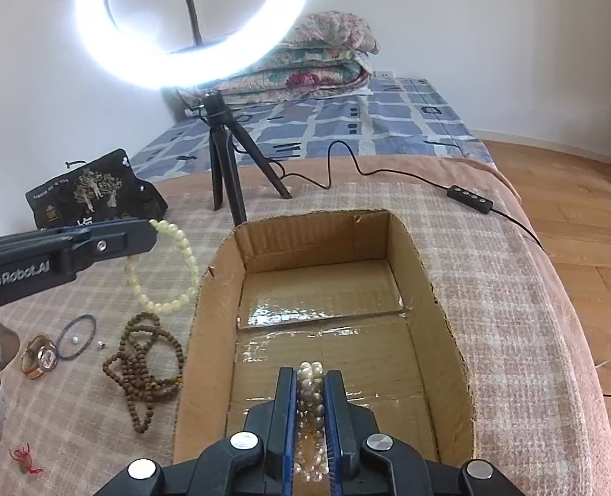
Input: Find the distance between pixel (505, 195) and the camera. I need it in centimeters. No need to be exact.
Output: It's about 45 cm away.
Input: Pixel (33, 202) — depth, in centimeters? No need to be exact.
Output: About 42 cm.
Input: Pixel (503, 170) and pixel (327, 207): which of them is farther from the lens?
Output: Pixel (503, 170) is deeper.
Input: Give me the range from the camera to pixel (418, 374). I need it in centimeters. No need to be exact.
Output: 23 cm from the camera.
